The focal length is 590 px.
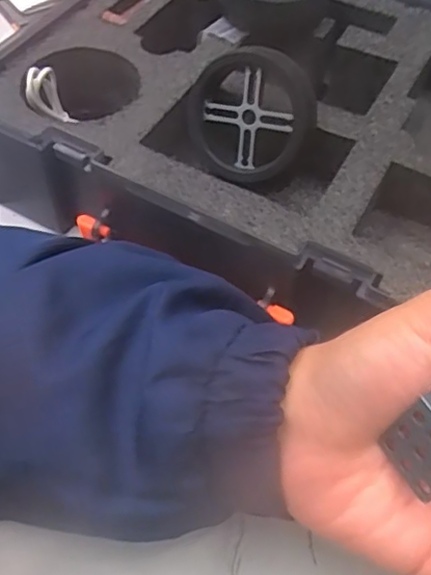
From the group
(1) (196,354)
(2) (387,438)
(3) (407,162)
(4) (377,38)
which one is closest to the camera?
(2) (387,438)

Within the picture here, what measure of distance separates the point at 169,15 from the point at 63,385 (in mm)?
257

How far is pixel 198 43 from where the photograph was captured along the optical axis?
0.345 meters

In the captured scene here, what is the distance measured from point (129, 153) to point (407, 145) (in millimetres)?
140

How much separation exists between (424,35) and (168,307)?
24.9 centimetres

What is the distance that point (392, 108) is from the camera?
316mm

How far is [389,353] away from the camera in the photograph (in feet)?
0.599

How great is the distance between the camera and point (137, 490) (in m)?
0.206

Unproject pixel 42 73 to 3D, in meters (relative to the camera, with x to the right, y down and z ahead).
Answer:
(-0.095, -0.117, 0.323)

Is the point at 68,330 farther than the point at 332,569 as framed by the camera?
No

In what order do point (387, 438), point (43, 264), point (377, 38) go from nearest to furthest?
point (387, 438) → point (43, 264) → point (377, 38)

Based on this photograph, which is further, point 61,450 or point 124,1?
point 124,1

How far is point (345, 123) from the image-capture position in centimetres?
30.5

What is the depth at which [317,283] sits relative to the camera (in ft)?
0.837

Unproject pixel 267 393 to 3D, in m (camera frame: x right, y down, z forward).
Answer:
(0.017, 0.036, 0.197)

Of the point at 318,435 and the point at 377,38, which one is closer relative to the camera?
the point at 318,435

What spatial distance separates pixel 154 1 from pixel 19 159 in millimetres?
149

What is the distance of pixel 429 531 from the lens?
0.187 metres

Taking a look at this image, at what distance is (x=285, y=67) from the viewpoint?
287 mm

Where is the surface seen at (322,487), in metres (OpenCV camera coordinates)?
(0.035, 0.066, 0.192)

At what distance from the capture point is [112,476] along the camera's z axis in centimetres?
20.6

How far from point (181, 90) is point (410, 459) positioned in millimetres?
225

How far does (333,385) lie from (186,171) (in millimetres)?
139
